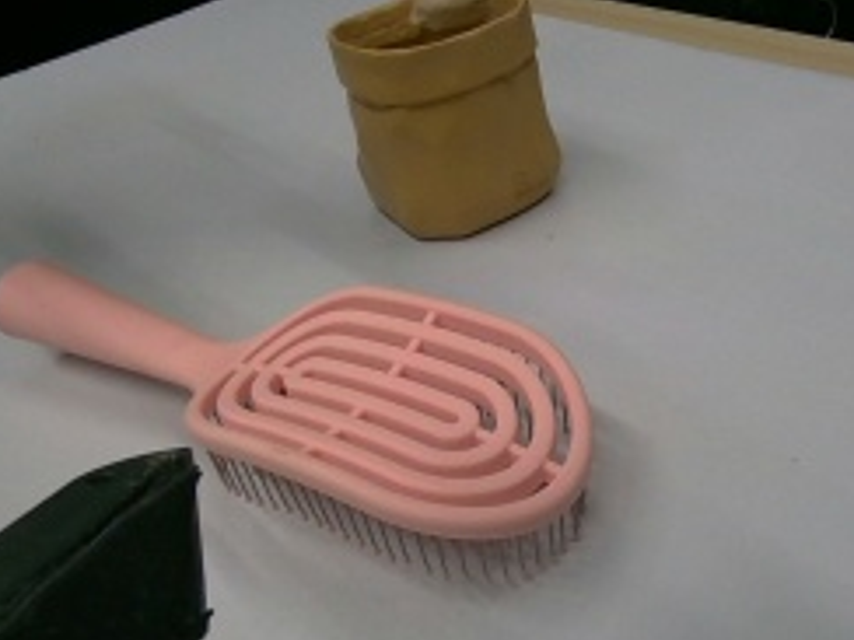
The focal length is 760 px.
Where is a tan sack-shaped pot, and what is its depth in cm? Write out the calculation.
Position in the image: (460, 152)
Edges: (359, 133), (540, 96)
Span in pixels = sqrt((540 - 359)**2 + (133 - 96)**2) = 185 px
True span ~ 7.2 cm
Distance = focal length * true span / span in pixels = 760 * 7.2 / 185 = 29.6 cm
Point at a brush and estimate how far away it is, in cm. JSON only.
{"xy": [386, 421], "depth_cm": 19.8}
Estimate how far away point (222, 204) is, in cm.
36.3
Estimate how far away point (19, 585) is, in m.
0.060
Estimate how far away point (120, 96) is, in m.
0.485
